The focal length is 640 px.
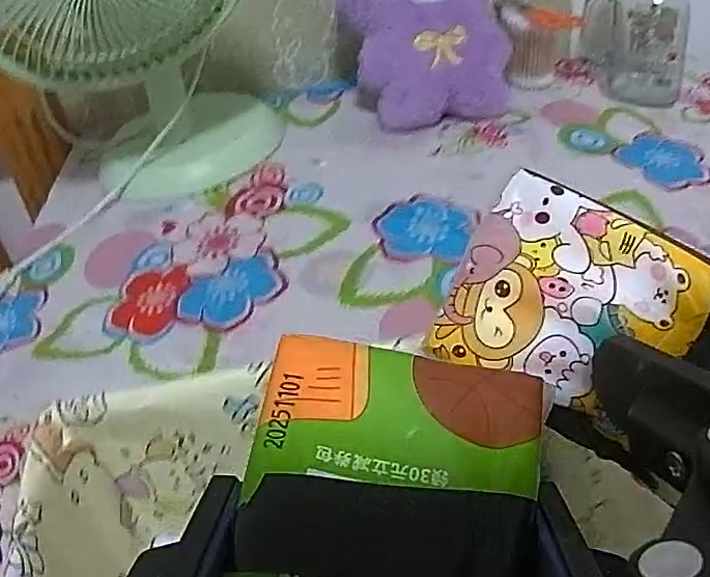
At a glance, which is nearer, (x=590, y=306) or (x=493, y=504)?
(x=493, y=504)

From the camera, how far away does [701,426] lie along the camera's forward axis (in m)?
0.09

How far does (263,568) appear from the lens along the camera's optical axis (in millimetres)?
91

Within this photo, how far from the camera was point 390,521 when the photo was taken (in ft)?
0.32

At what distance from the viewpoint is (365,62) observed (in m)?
0.53

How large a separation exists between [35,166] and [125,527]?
0.50 m

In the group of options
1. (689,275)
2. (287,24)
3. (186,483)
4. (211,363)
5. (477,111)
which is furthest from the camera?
(287,24)

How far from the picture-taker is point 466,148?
0.51 m

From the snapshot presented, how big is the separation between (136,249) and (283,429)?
38.3 cm

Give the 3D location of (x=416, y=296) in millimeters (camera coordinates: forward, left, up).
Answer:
(380, -36, -5)

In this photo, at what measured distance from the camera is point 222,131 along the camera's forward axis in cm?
53.8

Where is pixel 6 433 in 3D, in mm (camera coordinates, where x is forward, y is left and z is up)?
(329, 206, -82)

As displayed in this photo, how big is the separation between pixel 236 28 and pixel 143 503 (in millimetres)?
507

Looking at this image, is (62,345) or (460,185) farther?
(460,185)

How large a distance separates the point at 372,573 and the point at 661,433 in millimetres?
50

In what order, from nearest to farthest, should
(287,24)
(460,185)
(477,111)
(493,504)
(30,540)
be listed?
(493,504) < (30,540) < (460,185) < (477,111) < (287,24)

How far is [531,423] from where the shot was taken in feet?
0.36

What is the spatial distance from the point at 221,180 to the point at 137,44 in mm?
145

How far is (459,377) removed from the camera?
4.56 inches

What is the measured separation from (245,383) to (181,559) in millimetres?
127

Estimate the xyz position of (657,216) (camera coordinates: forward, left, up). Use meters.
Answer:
(0.417, -0.215, 0.054)

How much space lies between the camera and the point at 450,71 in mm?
516

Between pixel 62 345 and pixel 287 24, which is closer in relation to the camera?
pixel 62 345
